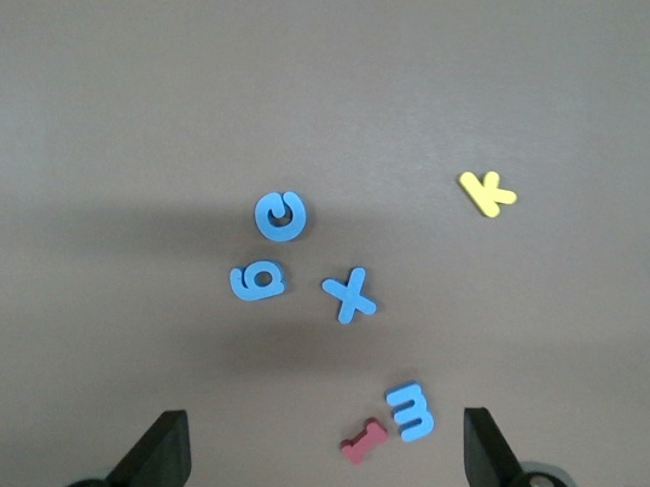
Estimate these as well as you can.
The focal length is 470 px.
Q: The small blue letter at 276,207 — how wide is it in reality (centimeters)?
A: 3 cm
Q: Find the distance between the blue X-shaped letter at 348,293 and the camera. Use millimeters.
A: 299 mm
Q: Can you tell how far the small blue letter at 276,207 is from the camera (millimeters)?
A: 291 mm
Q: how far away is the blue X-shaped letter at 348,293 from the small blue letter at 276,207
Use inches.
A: 3 in
